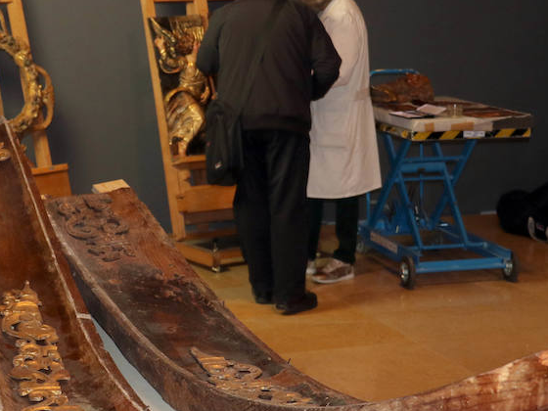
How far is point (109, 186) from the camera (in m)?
4.090
